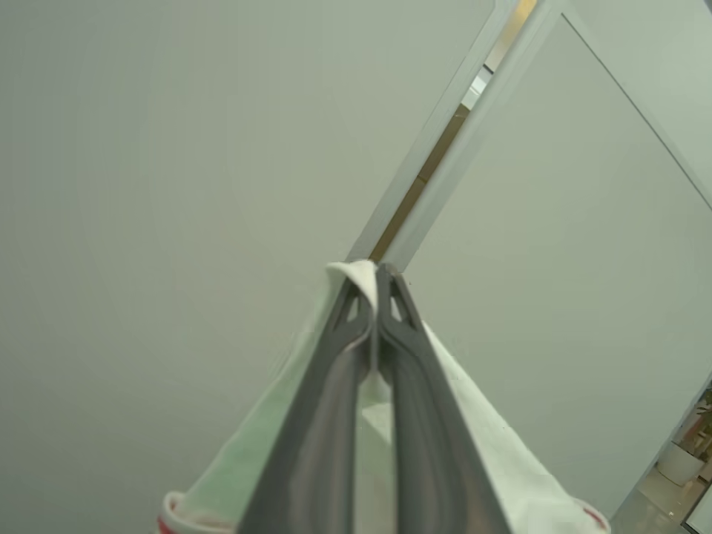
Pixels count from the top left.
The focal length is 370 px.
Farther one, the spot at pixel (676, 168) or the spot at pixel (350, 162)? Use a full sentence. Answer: Between the spot at pixel (676, 168) and the spot at pixel (350, 162), the greater distance from the camera belongs to the spot at pixel (676, 168).
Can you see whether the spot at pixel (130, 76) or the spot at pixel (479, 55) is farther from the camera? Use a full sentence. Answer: Between the spot at pixel (479, 55) and the spot at pixel (130, 76), the one that lies farther from the camera is the spot at pixel (479, 55).
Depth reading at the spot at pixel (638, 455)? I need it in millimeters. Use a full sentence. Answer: The spot at pixel (638, 455) lies at roughly 903 millimetres from the camera.
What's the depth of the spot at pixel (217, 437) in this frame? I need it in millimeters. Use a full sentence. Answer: In camera coordinates, the spot at pixel (217, 437) has a depth of 545 millimetres.
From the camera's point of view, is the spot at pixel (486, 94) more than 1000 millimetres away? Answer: no
